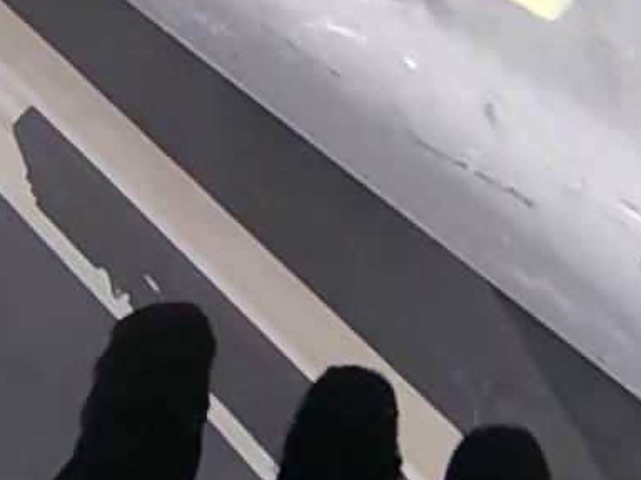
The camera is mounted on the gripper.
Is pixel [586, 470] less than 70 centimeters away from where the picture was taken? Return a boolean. true
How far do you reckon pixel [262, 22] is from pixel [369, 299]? 20 centimeters
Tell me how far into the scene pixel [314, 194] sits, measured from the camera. 50 centimeters
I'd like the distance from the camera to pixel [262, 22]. 37 centimeters
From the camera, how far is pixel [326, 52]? 34 centimeters
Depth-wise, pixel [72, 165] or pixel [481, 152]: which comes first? pixel [481, 152]
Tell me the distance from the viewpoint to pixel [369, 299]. 51 centimeters
